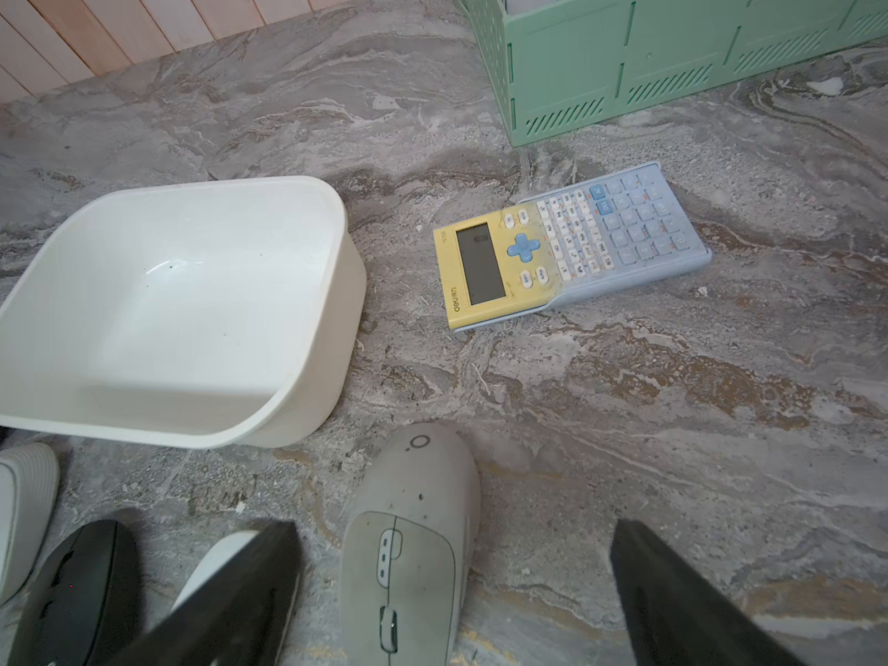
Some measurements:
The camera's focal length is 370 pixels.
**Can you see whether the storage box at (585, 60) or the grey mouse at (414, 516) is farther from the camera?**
The storage box

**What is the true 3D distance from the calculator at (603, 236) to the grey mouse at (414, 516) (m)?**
About 0.193 m

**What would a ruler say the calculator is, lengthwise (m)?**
About 0.163 m

